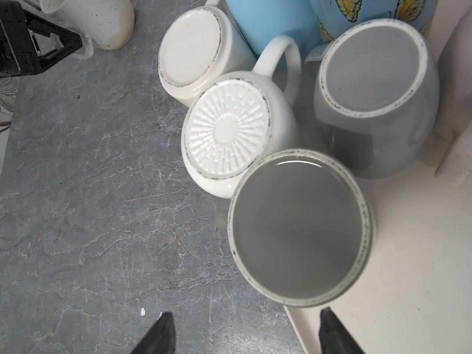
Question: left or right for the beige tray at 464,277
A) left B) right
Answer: B

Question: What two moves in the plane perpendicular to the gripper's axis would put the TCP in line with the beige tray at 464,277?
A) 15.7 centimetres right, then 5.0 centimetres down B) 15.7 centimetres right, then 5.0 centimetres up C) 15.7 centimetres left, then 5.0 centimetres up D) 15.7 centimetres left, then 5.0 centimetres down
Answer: A

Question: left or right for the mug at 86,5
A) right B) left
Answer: B

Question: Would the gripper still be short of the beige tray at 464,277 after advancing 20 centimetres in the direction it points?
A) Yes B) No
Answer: B

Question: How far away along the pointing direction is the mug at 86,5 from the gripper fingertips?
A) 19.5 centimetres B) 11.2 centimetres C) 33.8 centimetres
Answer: C

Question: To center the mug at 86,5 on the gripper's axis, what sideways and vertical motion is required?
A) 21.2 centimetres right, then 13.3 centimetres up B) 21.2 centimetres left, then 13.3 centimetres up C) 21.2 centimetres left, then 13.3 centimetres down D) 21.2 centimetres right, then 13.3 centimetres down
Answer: B

